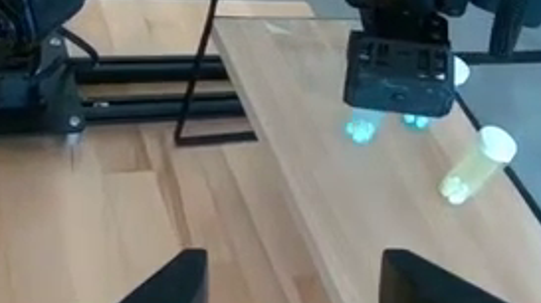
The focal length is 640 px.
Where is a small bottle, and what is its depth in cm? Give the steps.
Location: (492, 155)
Opposite edges: (444, 197), (506, 135)
Apparent span = √((506 - 444)² + (197 - 135)²) = 88 px
True span ≈ 6.4 cm
Depth = focal length · true span / apparent span = 640 · 6.4 / 88 = 46.5 cm
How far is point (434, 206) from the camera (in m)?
0.468
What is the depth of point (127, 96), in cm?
64.4
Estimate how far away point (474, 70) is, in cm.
252.2
